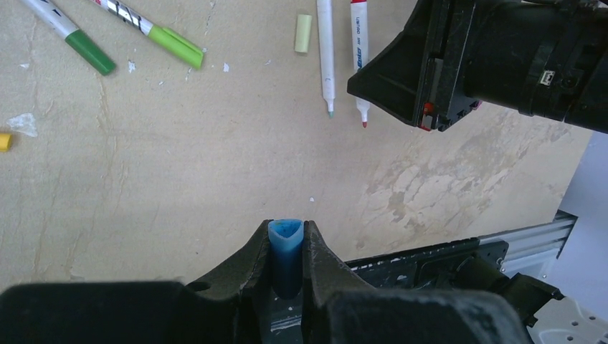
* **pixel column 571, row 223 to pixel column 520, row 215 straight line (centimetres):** 17.8
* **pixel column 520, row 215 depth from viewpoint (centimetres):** 53.9
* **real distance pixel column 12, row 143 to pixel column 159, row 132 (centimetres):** 9.8
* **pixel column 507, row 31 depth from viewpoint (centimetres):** 16.4
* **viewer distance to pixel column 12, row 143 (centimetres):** 22.3
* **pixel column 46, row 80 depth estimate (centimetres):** 21.7
